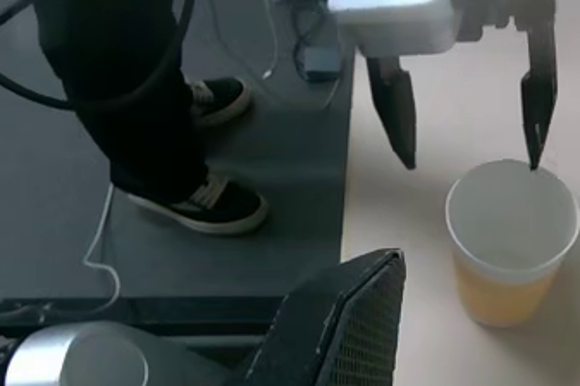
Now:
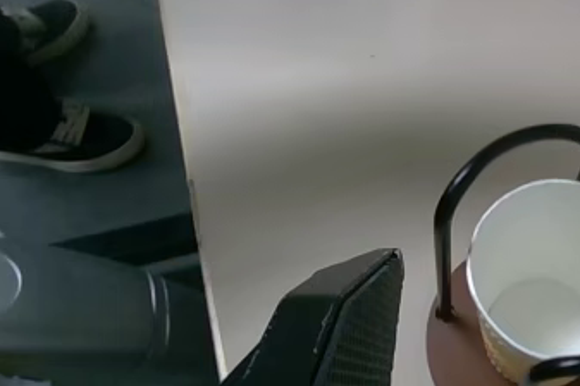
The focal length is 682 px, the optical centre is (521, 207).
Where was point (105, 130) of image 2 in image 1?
[235, 199]
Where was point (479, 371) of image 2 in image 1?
out of view
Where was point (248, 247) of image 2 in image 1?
out of view
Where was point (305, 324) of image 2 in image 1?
on the gripper
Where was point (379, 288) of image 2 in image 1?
on the gripper
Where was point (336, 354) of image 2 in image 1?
on the gripper
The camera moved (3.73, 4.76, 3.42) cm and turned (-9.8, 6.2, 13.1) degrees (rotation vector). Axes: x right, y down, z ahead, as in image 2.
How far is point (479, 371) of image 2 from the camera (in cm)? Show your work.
Match in image 1: out of view, so can't triangulate
Depth: about 31.6 cm
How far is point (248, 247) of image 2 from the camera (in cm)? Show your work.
Match in image 1: out of view, so can't triangulate
Depth: about 33.9 cm
